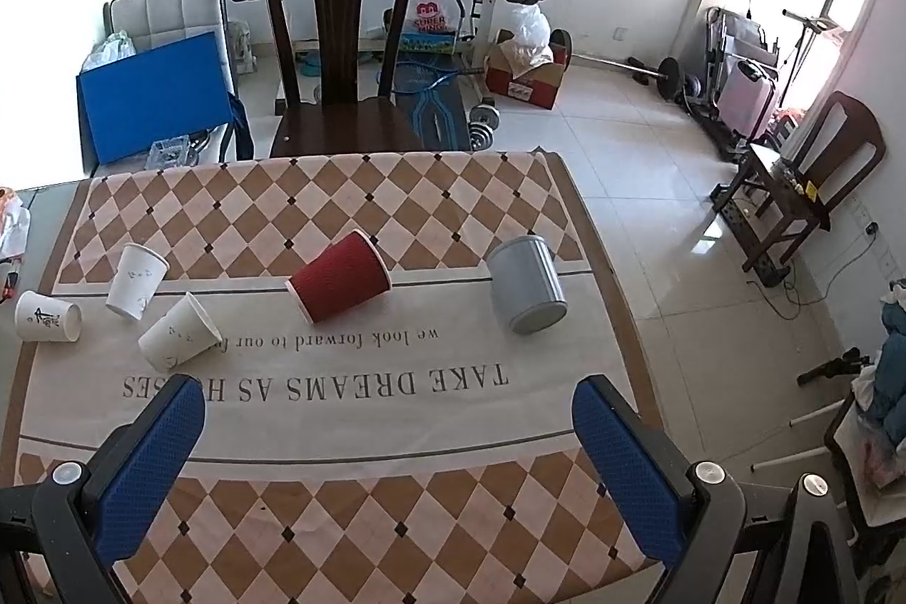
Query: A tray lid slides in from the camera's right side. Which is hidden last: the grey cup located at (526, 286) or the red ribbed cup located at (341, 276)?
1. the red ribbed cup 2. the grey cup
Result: 1
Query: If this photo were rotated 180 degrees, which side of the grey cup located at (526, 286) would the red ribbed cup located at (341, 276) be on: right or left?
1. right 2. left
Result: 1
